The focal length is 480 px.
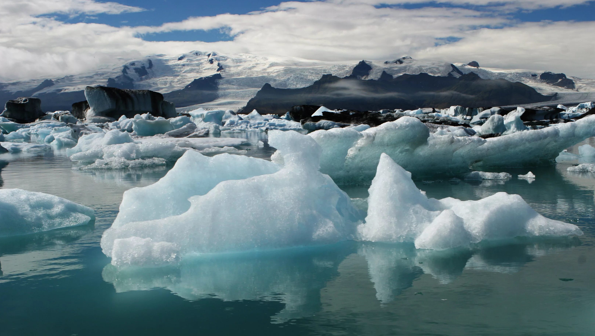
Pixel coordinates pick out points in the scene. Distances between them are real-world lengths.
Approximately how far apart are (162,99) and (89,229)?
87.2 ft

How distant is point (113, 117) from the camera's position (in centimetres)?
2620

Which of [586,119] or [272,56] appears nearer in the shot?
[586,119]

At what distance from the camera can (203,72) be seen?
254 ft

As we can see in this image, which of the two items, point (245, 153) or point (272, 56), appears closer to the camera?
point (245, 153)

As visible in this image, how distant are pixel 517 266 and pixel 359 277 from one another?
826mm

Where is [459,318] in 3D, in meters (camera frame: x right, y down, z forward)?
(0.62, 0.58, 1.84)

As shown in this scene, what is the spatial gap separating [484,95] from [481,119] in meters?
51.9

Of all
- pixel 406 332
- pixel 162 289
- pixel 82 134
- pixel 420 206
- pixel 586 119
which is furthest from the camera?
pixel 82 134

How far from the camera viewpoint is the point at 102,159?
27.6 feet

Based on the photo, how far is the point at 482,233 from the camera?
2.93 meters

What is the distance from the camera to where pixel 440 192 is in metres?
4.98

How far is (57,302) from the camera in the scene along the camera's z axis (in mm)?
2095

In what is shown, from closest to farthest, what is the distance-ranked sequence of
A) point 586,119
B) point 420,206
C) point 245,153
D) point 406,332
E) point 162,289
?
point 406,332 → point 162,289 → point 420,206 → point 586,119 → point 245,153

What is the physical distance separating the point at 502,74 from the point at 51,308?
80312 mm

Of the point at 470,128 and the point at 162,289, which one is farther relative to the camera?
the point at 470,128

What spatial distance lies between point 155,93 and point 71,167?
67.6 feet

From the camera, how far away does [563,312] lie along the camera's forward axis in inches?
74.5

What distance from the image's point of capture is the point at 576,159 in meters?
8.41

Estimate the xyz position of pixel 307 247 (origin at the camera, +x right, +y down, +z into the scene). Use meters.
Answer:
(0.06, 0.47, 2.87)

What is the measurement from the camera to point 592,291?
2.11 metres

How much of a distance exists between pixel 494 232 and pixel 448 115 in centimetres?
3022

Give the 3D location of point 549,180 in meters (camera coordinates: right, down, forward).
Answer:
(3.01, 0.15, 5.77)
